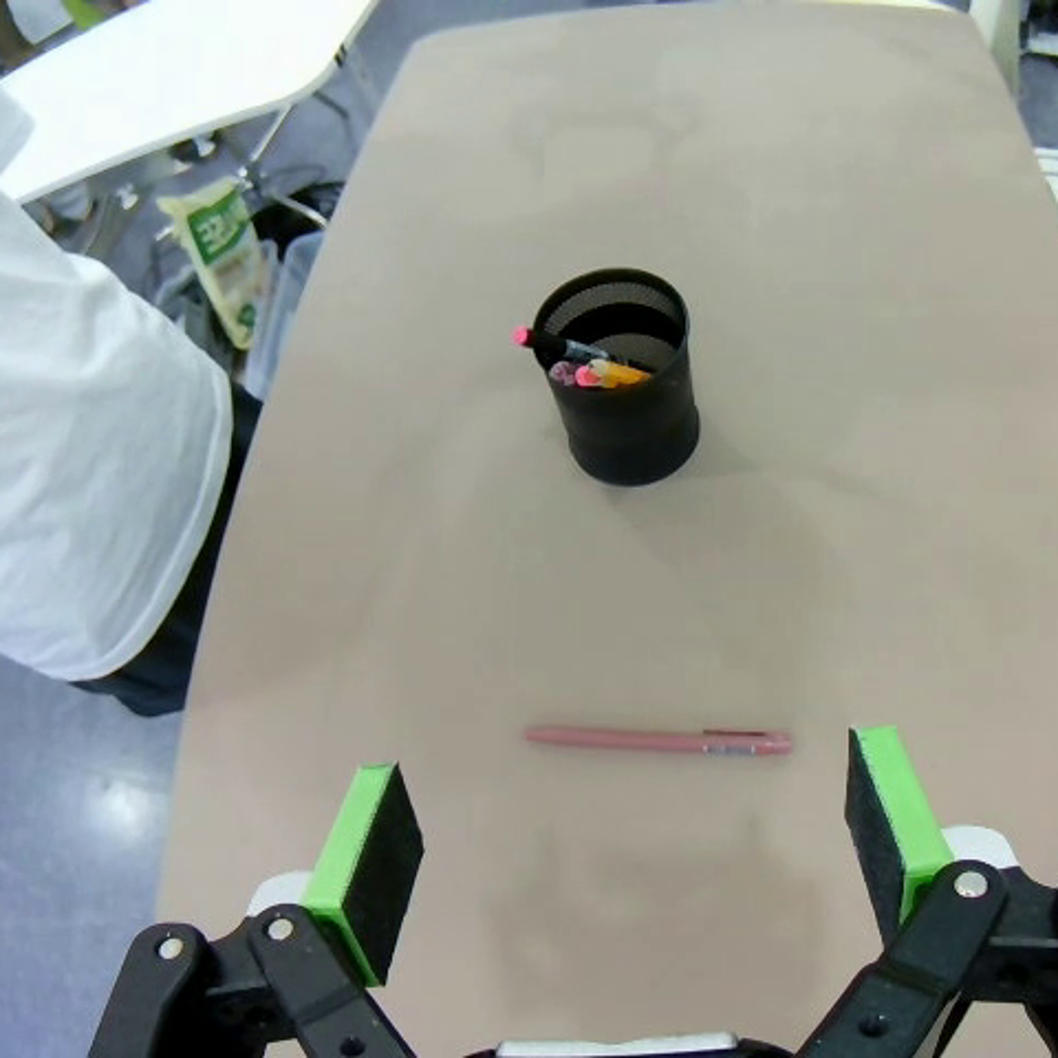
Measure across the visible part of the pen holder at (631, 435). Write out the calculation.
True size ≈ 12.5 cm
Opposite edges: (598, 271), (650, 480)
Apparent size = √((650 − 598)² + (480 − 271)²) = 215 px
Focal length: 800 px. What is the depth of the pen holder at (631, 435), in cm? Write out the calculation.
Depth = focal length × true size / apparent size = 800 × 12.5 / 215 = 46.5 cm
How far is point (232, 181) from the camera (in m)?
1.500
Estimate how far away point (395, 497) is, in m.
0.500
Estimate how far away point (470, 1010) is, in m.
0.369
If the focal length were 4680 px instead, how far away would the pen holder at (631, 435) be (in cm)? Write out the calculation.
Depth = focal length × true size / apparent size = 4680 × 12.5 / 215 = 272.1 cm
